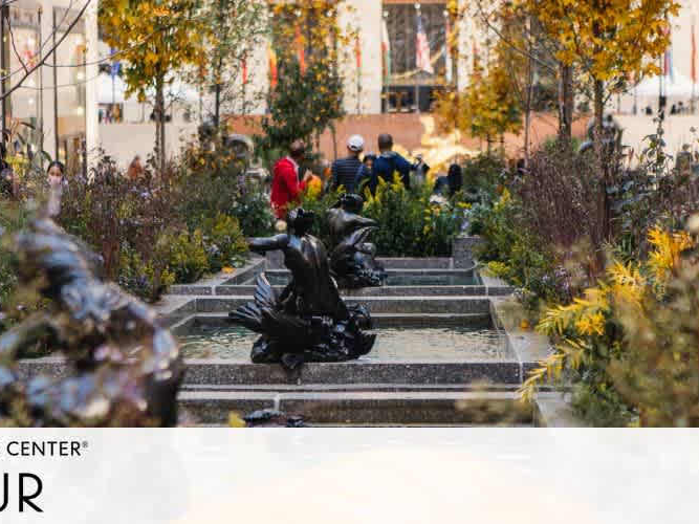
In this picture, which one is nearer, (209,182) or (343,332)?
(343,332)

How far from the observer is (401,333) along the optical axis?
10.4m

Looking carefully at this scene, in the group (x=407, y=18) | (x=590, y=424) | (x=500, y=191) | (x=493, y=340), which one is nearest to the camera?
(x=590, y=424)

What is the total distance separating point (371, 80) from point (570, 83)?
1122 inches

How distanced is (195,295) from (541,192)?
124 inches

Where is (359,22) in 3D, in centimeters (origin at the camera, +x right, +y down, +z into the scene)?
(34, -784, 4370)

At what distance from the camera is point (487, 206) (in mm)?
16925

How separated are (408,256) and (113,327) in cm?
1231

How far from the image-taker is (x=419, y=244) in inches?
639

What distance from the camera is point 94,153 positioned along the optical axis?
30177mm

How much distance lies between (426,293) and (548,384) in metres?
4.58

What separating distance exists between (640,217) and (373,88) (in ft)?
115

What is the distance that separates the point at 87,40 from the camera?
1123 inches

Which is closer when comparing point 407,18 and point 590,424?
point 590,424

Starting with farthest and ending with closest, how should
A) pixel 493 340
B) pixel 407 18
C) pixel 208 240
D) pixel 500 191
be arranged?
pixel 407 18, pixel 500 191, pixel 208 240, pixel 493 340

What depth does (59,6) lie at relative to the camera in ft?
84.4

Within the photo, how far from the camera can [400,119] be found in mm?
42096

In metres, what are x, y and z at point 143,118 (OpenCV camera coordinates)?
(-6.17, -4.28, 40.07)

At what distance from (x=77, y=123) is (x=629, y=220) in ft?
68.3

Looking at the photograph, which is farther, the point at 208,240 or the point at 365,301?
the point at 208,240

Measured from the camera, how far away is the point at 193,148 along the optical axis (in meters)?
19.4

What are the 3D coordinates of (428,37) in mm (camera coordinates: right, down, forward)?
(2701, -7726, 45785)

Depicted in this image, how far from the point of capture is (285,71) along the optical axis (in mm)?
29506
